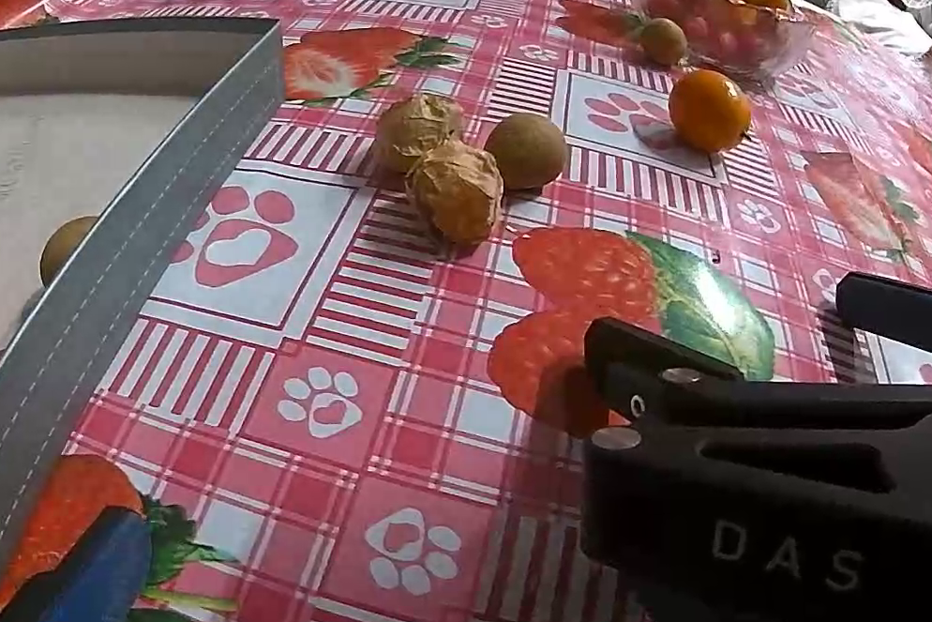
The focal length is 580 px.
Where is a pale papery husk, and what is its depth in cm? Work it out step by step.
Position in the image: (454, 186)
Edges: (427, 155), (496, 224)
Apparent span = √((496 − 427)² + (224 − 155)²) = 98 px
True span ≈ 2.7 cm
Depth = focal length × true span ÷ apparent span = 580 × 2.7 ÷ 98 = 16.0 cm
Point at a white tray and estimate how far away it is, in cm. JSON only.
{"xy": [10, 135], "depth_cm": 19.9}
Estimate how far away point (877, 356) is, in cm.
14.4
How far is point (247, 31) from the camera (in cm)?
19.1
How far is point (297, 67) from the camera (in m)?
0.235
